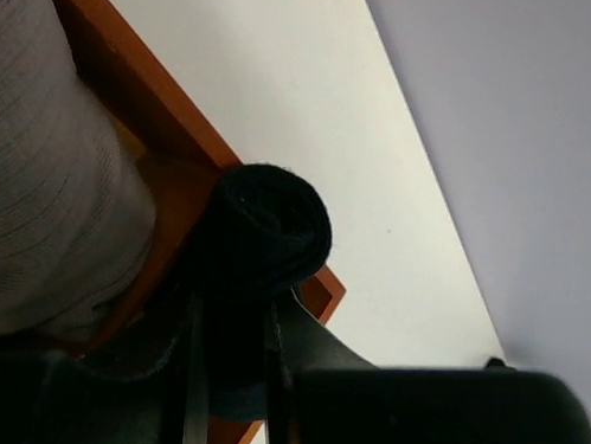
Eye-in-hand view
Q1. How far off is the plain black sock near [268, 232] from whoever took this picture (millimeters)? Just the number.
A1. 114

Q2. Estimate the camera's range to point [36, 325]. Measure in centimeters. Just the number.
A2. 10.4

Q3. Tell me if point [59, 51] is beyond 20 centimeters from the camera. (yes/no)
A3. no

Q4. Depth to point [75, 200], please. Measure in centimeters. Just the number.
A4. 9.3

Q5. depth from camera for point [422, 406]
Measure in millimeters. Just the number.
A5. 33

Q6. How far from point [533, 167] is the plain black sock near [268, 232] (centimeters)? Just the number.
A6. 22.7

